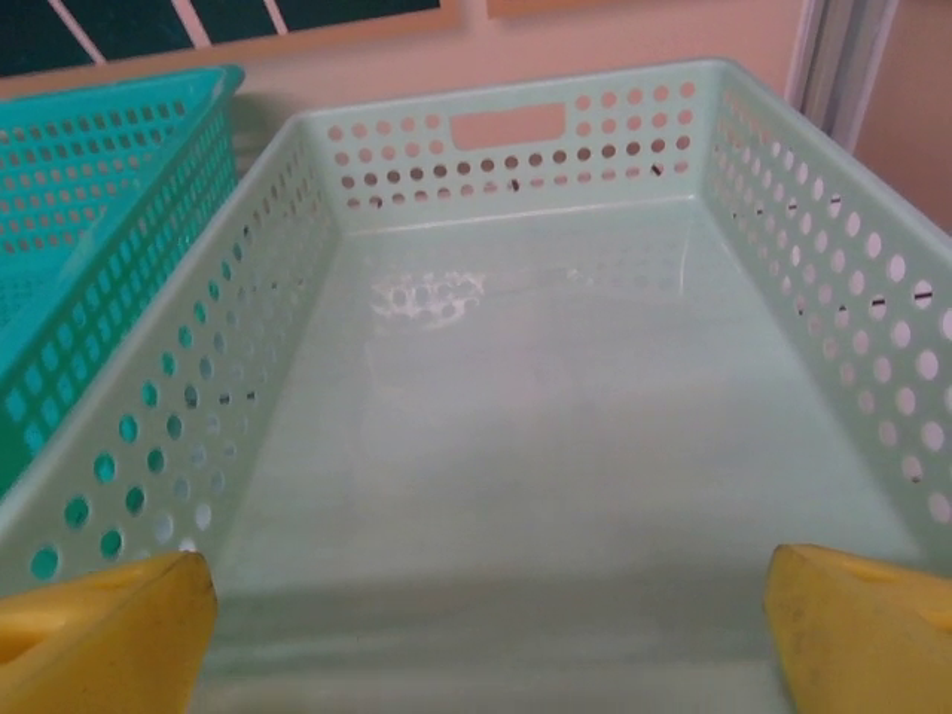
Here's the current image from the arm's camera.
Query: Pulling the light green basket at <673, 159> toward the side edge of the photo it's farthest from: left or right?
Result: left
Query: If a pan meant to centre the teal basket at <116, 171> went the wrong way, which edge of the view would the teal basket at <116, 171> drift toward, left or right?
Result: left
